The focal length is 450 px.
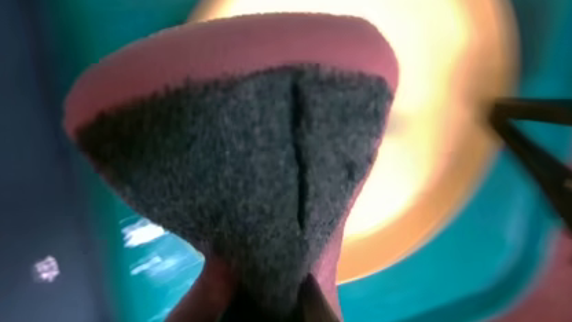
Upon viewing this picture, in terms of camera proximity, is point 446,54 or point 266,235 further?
point 446,54

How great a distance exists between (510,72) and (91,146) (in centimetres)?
25.7

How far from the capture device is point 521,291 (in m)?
0.376

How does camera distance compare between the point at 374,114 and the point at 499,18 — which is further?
the point at 499,18

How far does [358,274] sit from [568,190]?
0.126 meters

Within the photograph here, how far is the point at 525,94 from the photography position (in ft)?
0.919

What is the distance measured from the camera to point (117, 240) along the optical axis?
8.19 inches

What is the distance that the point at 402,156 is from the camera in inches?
10.19

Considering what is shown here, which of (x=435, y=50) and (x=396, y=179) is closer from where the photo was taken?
(x=435, y=50)

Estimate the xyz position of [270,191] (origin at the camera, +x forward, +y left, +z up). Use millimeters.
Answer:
(78, 3, -5)

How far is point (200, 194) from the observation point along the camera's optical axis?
7.8cm

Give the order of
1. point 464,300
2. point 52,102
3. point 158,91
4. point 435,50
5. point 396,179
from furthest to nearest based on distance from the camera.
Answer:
point 464,300, point 396,179, point 435,50, point 52,102, point 158,91

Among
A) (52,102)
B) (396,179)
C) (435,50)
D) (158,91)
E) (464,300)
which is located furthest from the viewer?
(464,300)

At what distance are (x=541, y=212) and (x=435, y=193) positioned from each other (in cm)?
11.6

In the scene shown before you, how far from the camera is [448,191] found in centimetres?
28.6

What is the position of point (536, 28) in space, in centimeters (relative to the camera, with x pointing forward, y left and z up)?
(26.1, -14.8, 7.9)

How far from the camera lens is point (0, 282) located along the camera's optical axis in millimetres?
194

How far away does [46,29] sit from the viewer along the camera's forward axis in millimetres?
161

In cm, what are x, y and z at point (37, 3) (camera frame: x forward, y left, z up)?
(15.6, 9.0, 5.7)

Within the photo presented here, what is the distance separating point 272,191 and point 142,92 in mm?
28

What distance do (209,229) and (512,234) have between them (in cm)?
31.8

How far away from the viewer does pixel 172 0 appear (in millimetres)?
175
